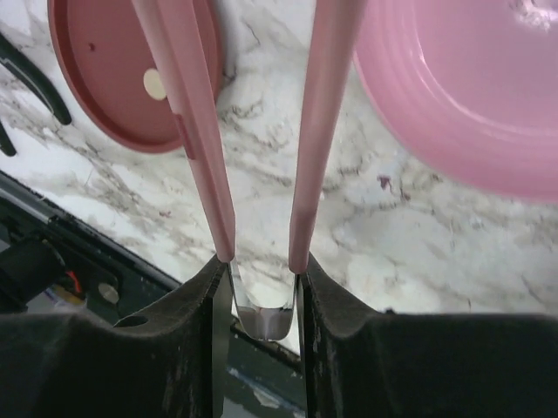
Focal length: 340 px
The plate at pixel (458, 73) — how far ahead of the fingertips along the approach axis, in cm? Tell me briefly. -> To be level with the plate at pixel (458, 73), the gripper must still advance 8.6 cm.
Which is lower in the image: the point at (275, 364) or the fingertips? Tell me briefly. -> In the image, the point at (275, 364) appears lower than the fingertips.
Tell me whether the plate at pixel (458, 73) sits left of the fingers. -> no
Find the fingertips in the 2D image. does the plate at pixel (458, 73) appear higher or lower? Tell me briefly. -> In the 2D image, the plate at pixel (458, 73) appears higher than the fingertips.
